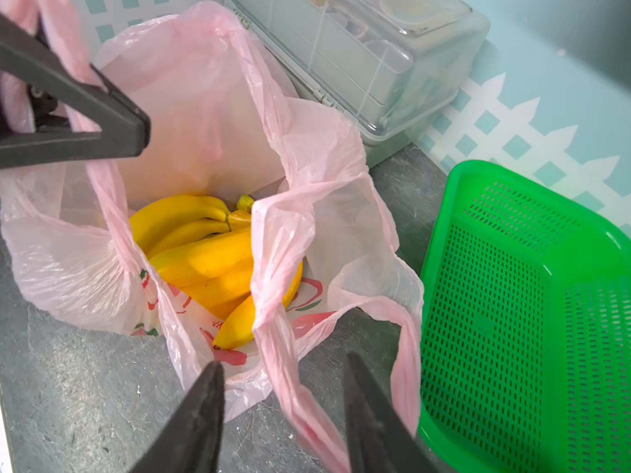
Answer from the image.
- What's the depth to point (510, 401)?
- Its depth is about 0.398 m.
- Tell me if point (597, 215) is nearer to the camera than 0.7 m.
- Yes
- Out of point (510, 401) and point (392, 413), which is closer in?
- Point (392, 413), by the look of it.
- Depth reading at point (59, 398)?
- Looks like 0.271 m.
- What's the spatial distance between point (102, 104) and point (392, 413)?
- Looks like 0.140 m.
